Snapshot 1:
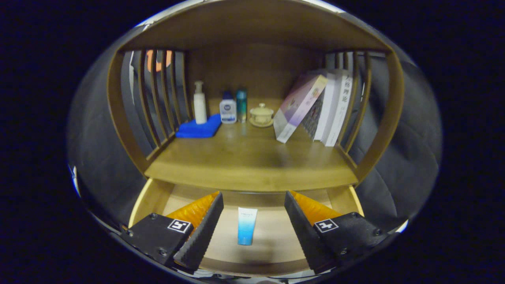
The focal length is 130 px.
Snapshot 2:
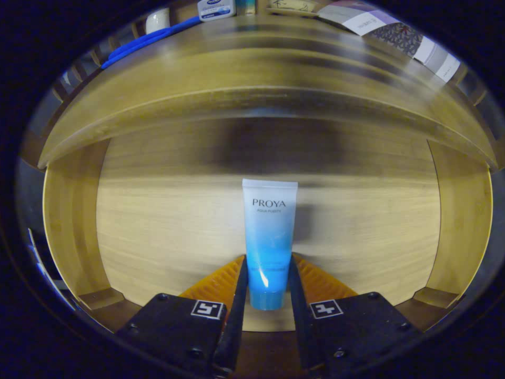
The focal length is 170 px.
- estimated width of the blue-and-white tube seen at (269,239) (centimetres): 3.2
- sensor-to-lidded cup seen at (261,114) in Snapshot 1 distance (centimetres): 39.9
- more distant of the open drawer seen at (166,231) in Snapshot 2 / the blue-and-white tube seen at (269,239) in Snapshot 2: open drawer
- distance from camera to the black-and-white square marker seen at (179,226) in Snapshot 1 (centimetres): 5.7
